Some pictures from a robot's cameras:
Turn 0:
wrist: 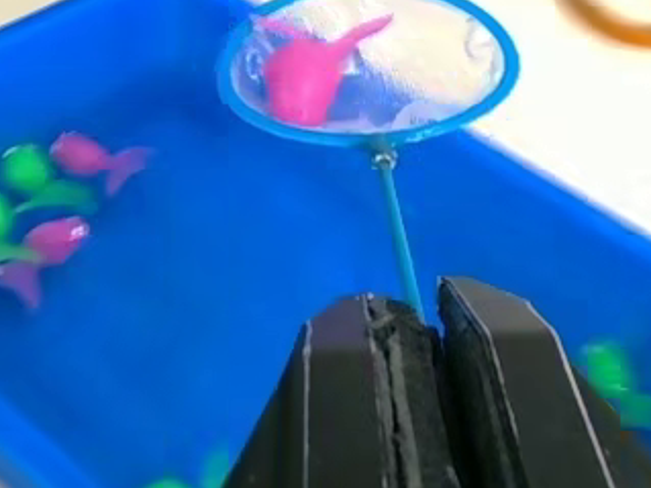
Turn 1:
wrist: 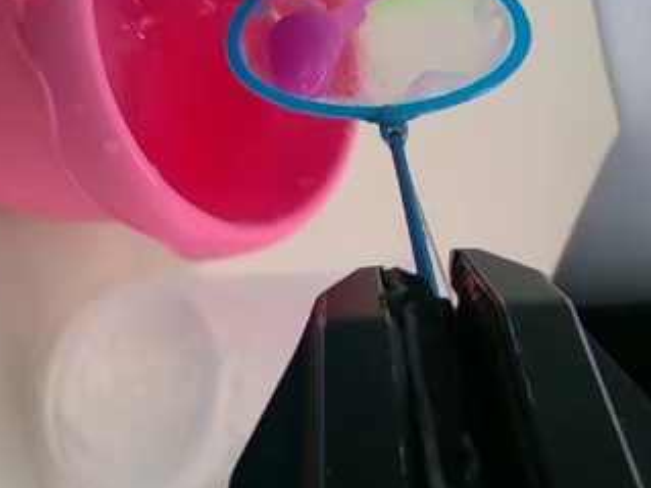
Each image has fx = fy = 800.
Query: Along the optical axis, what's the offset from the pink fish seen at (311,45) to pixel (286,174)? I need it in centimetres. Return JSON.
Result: {"answer_cm": 5.4}
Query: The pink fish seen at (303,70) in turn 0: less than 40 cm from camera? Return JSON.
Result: {"answer": true}
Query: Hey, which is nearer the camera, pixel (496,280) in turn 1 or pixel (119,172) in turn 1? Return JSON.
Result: {"answer": "pixel (496,280) in turn 1"}
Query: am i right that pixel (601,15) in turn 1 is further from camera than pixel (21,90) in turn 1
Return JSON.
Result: {"answer": true}
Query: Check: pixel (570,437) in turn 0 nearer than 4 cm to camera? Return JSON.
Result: {"answer": false}
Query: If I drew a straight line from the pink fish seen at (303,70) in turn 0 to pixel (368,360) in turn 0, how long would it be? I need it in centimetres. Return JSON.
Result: {"answer_cm": 14.6}
